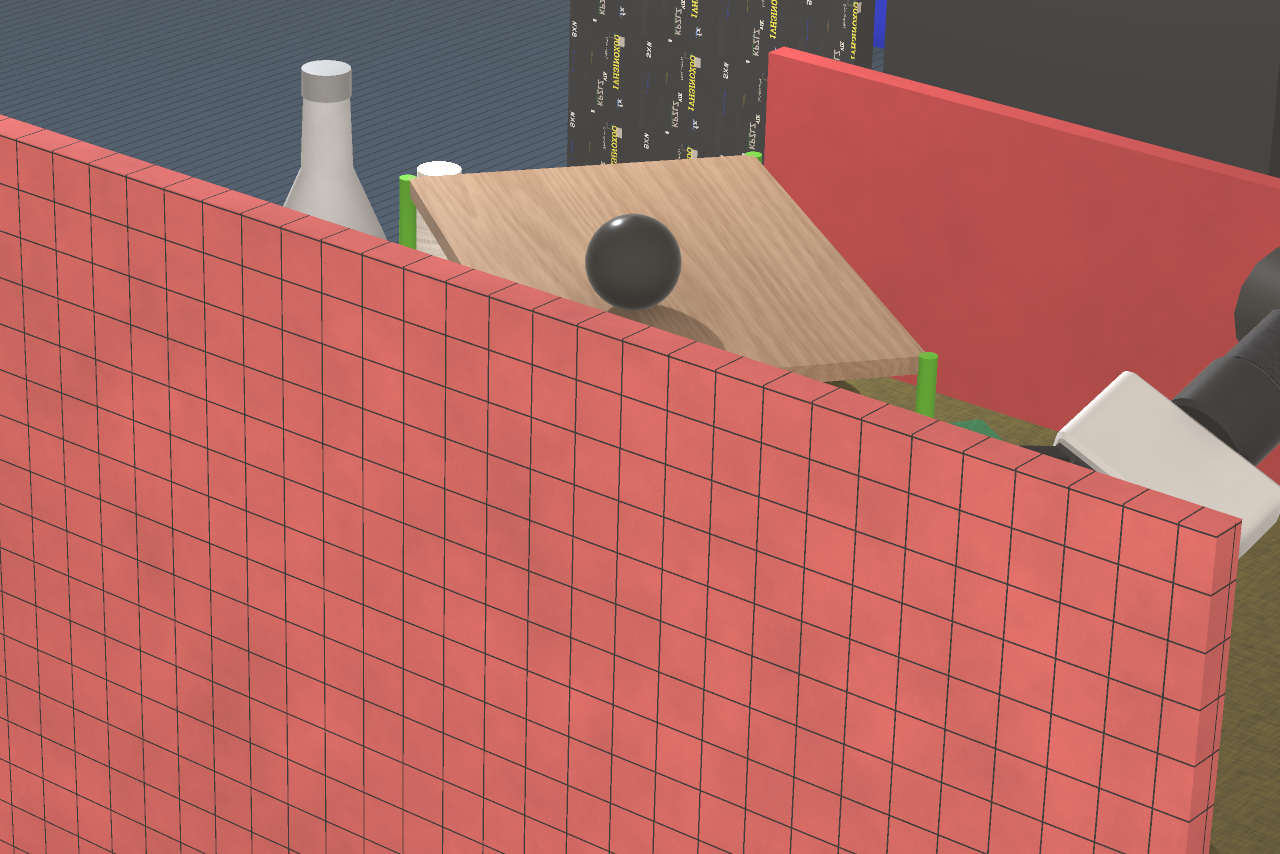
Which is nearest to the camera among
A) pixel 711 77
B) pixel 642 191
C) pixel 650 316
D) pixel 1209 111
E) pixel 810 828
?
pixel 810 828

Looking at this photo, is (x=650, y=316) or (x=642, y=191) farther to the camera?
(x=642, y=191)

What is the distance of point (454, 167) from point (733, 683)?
927mm

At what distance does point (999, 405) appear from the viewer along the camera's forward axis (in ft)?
9.517

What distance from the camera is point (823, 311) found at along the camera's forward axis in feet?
7.348

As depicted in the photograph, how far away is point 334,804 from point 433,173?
0.745 m

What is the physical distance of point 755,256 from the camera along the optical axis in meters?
2.319

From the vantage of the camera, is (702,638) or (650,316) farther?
(650,316)

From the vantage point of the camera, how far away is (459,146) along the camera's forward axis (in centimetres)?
543.3

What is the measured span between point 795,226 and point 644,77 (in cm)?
253.0

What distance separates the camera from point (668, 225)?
236.4 centimetres

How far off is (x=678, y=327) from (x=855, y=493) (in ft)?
1.919

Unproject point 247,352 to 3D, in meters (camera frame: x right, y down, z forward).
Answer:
(-0.192, -0.036, 1.855)

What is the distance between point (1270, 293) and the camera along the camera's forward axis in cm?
209.9

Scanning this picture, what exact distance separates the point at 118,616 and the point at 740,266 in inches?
19.82

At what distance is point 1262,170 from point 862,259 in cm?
64.1

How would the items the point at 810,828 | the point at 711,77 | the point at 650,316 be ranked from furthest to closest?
the point at 711,77 → the point at 650,316 → the point at 810,828

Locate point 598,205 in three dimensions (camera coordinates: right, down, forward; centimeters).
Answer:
(-2.6, -14.0, 239.3)

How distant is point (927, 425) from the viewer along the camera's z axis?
161.6cm

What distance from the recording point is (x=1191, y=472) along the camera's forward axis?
202.3cm

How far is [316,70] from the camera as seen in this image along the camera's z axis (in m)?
2.283

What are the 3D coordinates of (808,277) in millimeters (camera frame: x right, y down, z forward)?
(102, -90, 2289)
